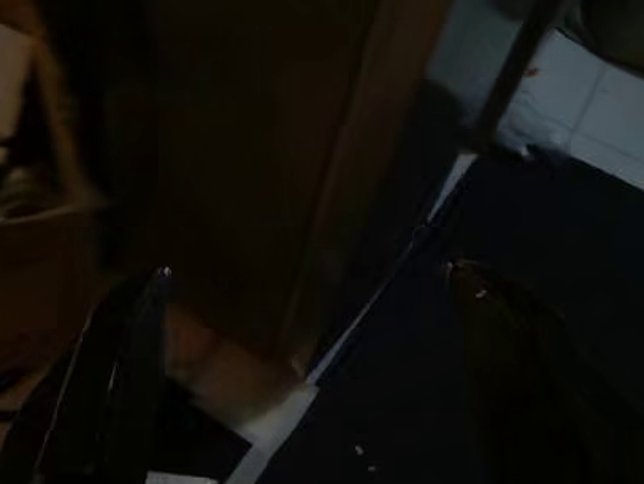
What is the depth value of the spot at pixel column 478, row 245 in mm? 1139 mm
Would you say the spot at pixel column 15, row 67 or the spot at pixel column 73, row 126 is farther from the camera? the spot at pixel column 15, row 67
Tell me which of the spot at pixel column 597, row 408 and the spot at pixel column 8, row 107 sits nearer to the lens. the spot at pixel column 597, row 408
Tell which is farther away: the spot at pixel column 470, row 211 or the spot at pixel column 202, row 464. the spot at pixel column 470, row 211
